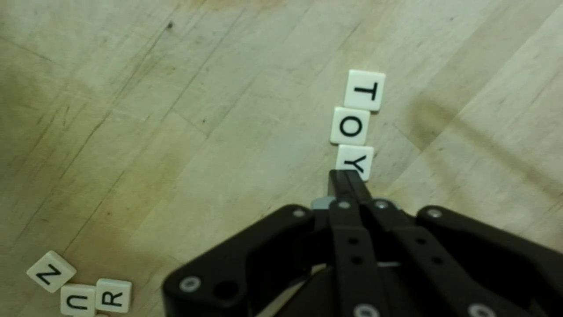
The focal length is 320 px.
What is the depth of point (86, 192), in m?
0.172
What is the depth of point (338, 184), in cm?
14.9
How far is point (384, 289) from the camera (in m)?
0.076
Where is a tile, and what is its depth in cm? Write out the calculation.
Position in the image: (51, 271)
Edges: (39, 284), (64, 259)
Size in pixels = sqrt((64 - 39)^2 + (284 - 259)^2) = 35 px
Real size ≈ 2.0 cm
Depth = focal length * real size / size in pixels = 320 * 2.0 / 35 = 18.3 cm
